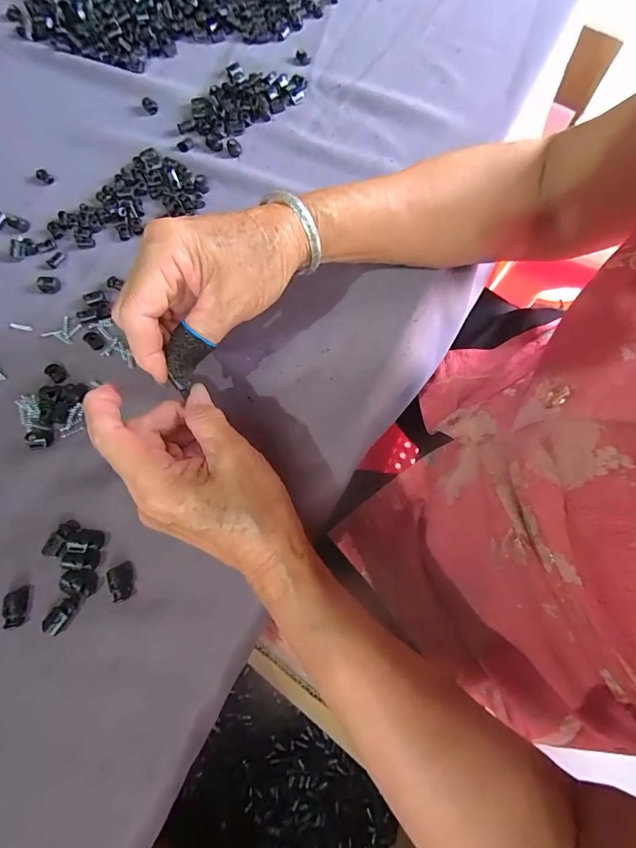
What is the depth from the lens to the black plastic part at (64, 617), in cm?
24.4
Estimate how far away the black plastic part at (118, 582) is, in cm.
25.1
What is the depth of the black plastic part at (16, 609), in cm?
24.4
